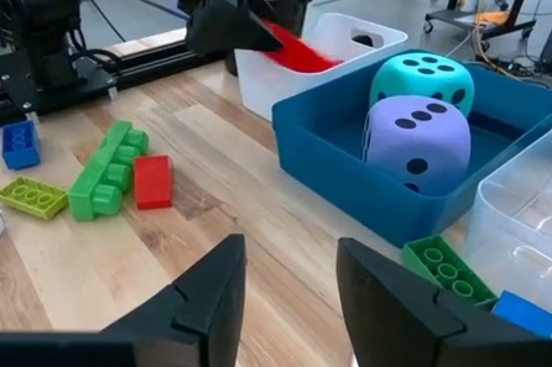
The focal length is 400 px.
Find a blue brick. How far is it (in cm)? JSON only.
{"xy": [19, 134], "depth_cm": 44.4}
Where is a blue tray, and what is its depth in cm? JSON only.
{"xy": [318, 118], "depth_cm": 44.7}
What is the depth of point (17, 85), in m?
0.524
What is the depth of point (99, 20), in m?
3.463
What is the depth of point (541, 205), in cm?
37.5
